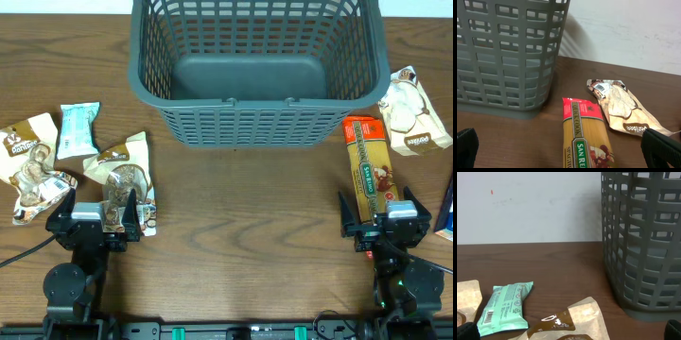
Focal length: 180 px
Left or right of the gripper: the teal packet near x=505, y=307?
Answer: Left
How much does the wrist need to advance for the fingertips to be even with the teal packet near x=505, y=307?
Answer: 17.3 centimeters
